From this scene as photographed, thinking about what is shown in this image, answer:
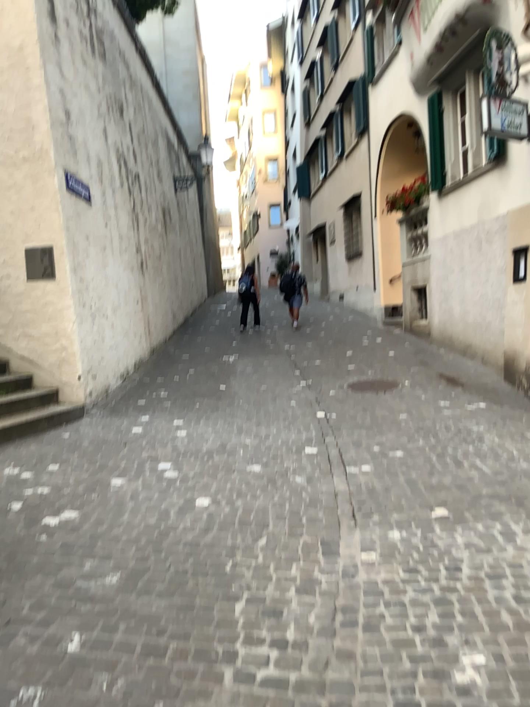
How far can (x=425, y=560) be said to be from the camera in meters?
2.76

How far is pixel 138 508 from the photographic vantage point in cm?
349

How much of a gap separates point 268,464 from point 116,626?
2177 millimetres

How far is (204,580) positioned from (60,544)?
2.83ft

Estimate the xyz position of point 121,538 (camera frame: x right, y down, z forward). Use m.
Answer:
(-0.75, 1.01, 3.09)

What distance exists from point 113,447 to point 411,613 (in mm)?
3021

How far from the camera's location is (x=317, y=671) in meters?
2.02

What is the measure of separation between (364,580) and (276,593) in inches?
16.0

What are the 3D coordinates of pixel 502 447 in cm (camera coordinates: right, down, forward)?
(179, 76, 441)

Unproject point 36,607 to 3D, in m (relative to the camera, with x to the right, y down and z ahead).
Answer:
(-0.95, 1.09, 2.44)

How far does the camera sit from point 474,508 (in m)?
3.34

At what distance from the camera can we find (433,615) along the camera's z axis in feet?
7.57

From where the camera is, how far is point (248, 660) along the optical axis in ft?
6.86

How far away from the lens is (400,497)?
3617 millimetres

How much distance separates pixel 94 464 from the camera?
4.31m

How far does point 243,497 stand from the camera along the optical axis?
369 cm
